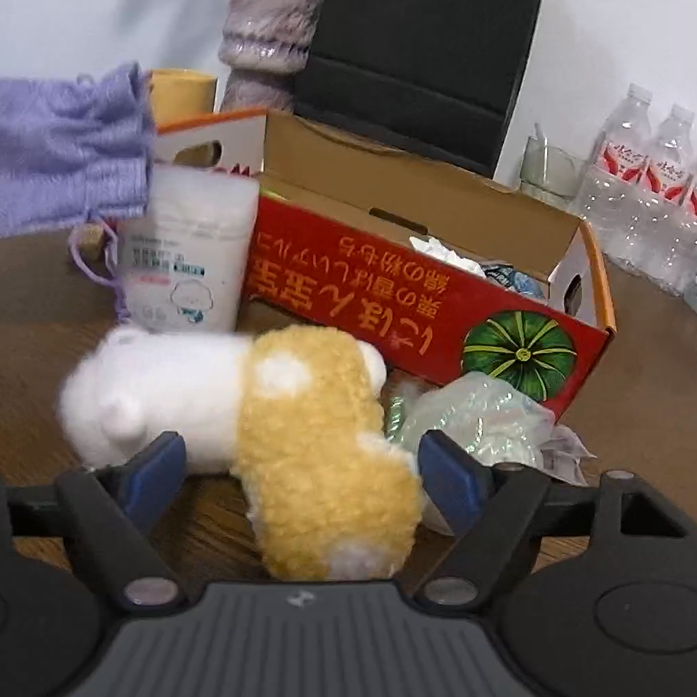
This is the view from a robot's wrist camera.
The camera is 17 centimeters above the table.
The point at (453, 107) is 11 centimeters above the table.
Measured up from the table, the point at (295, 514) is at 6 centimeters.
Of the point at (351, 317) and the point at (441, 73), the point at (351, 317) is lower.
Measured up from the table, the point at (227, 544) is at 0 centimeters.
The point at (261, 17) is 17 centimeters above the table.
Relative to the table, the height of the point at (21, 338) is 0 centimeters.
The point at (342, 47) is 15 centimeters above the table.
